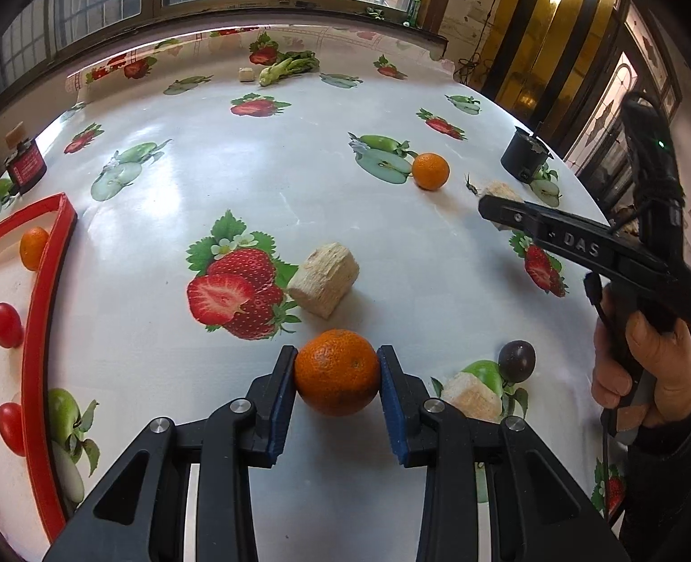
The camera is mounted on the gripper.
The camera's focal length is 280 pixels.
Q1. Which is farther out, pixel (327, 509) or pixel (303, 82)?
A1. Pixel (303, 82).

Q2. If I'm looking through this camera, how far away is pixel (540, 417) in inches?
A2. 5.6 inches.

Q3. Work out how far pixel (319, 186) is from the camera's viewpoint. Answer in inches.
A3. 8.5 inches.

Q4. What's the z-distance of pixel (312, 331) from the camera in inches?
A4. 5.9 inches.

Q5. Is pixel (357, 77) or pixel (444, 296) the nearer one?
A5. Pixel (444, 296).

Q6. Not the pixel distance, the real one: how far is pixel (312, 331) from pixel (540, 417) in inches?
A6. 6.8 inches.

Q7. I want to know how far pixel (357, 77) is from pixel (303, 82). Answer in inches.
A7. 5.2 inches.

Q8. What is the Euclidean distance between pixel (319, 186) and pixel (327, 509) in inches?
A8. 8.6 inches.

